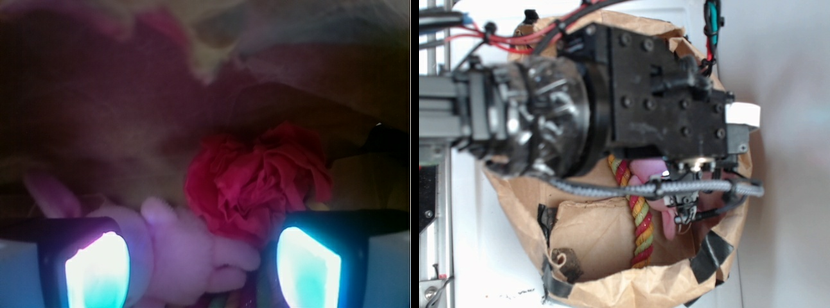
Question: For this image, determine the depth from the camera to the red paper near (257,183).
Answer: around 3.0 in

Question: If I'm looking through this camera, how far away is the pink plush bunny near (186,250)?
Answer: around 3.5 in

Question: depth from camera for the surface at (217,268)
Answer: around 3.7 in

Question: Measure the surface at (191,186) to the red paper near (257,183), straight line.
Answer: around 1.1 in

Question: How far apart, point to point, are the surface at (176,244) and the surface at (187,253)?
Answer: around 0.2 in

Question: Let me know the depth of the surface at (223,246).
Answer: around 3.6 in

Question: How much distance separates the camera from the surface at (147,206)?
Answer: around 3.7 in

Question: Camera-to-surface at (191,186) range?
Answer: around 3.5 in

